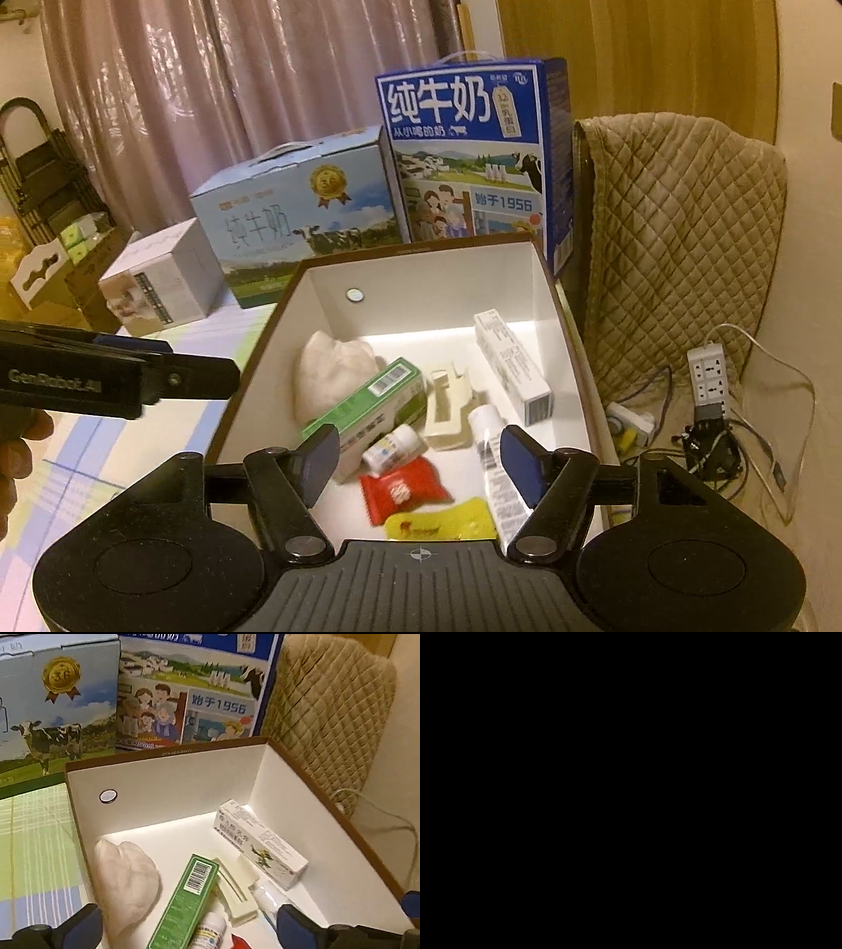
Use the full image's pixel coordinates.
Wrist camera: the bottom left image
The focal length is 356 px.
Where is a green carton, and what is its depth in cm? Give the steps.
Pixel: (181, 912)
Opposite edges: (165, 910), (197, 926)
Apparent size = sqrt((197 - 165)^2 + (926 - 910)^2) = 36 px
Real size ≈ 3.1 cm
Depth = focal length * real size / apparent size = 356 * 3.1 / 36 = 30.7 cm
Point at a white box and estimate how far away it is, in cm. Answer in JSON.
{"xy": [333, 827], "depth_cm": 34.9}
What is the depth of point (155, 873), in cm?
36.2
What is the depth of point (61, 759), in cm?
44.7
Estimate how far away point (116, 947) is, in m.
0.323
